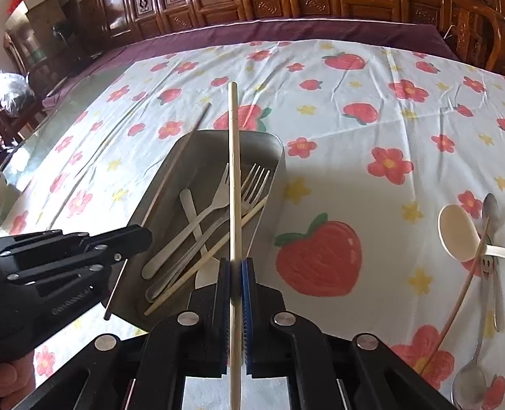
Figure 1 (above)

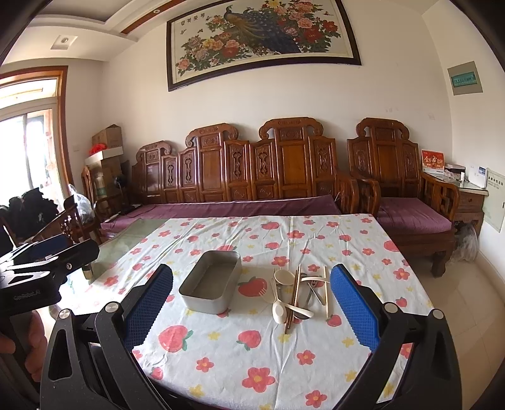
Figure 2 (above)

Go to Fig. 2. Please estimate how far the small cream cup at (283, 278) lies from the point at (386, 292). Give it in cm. roughly 29.4cm
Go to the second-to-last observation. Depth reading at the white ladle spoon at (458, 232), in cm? roughly 18.8cm
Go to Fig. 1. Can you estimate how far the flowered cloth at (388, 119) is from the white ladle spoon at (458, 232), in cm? roughly 18.8cm
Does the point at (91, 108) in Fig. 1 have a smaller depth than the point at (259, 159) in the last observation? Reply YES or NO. YES
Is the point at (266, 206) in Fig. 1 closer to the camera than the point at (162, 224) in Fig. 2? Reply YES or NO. YES
